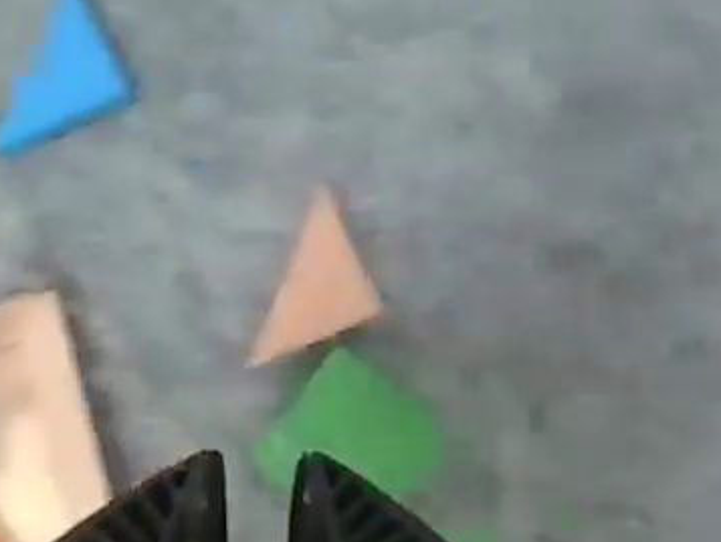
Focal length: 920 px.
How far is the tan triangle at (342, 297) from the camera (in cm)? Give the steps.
Physical size ≈ 2.6 cm
Opposite edges: (284, 274), (382, 313)
Size in pixels = √((382 - 284)² + (313 - 274)²) = 105 px
Distance = focal length × physical size / size in pixels = 920 × 2.6 / 105 = 22.8 cm
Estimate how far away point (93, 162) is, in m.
0.230
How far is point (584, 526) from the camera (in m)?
0.240
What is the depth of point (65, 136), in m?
0.230
